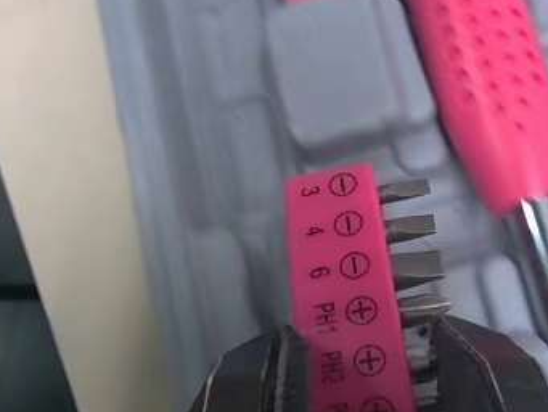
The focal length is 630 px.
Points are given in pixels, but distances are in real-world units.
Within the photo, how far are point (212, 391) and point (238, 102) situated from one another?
0.080 metres

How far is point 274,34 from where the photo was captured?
0.425ft

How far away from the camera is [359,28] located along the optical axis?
12.6cm

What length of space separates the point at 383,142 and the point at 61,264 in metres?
0.078

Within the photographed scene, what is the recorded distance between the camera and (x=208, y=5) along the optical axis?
0.151 metres

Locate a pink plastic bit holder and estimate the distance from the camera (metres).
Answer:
[354, 292], 0.097 metres

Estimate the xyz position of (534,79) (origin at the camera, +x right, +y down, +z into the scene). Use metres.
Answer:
(0.049, -0.023, 0.117)

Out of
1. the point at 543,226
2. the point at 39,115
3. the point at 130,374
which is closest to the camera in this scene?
the point at 543,226

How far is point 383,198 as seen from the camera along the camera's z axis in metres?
0.110

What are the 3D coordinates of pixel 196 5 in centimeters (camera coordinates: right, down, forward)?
(-1.7, -4.5, 15.2)

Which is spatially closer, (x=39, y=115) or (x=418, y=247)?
(x=418, y=247)

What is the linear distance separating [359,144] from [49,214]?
0.075 metres

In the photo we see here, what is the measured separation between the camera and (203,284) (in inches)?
4.88

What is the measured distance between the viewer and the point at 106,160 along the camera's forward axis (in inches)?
5.97

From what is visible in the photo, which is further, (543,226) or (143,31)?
(143,31)

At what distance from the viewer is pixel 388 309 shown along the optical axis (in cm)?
9.5

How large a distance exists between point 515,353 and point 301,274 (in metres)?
0.037

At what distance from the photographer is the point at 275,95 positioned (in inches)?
5.53
